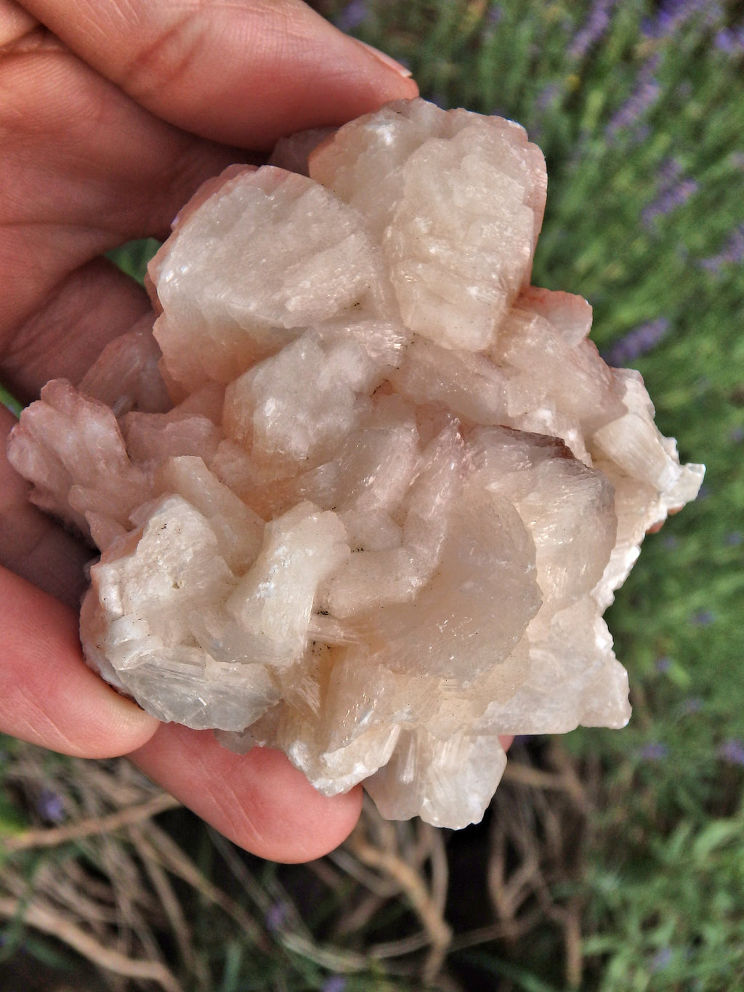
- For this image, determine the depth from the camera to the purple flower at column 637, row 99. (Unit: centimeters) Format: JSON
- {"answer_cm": 49.3}
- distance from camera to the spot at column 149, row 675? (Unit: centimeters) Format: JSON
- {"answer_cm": 34.0}
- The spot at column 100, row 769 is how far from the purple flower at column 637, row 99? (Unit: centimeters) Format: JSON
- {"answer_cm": 29.2}
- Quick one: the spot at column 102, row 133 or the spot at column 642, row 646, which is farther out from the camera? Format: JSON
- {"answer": "spot at column 642, row 646"}
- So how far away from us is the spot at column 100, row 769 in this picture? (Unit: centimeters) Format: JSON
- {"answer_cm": 48.2}
